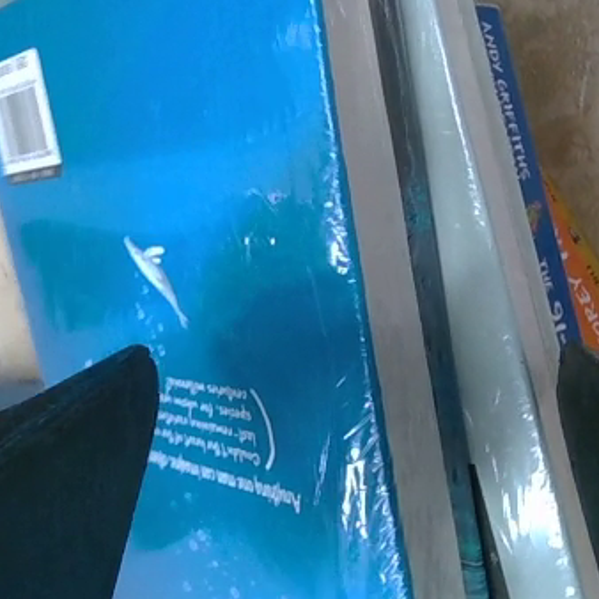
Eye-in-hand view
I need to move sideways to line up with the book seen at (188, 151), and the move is 3.7 cm left.
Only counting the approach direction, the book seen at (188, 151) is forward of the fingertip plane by 3.8 cm.
